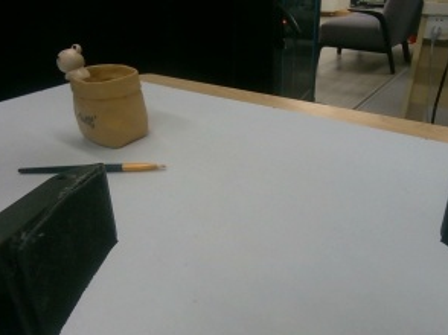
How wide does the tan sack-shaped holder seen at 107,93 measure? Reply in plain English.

7.7cm or so.

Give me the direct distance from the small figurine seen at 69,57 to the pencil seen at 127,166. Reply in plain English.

Around 13.7cm.

